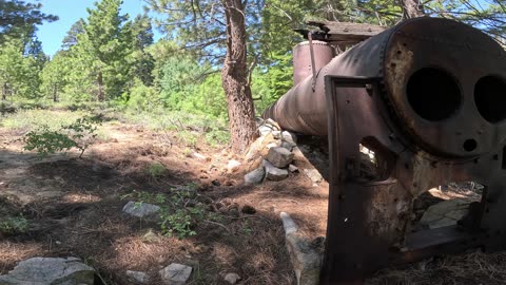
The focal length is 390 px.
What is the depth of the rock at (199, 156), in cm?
737.1
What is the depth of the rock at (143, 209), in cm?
383.5
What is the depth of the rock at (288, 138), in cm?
599.0
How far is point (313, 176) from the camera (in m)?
5.266
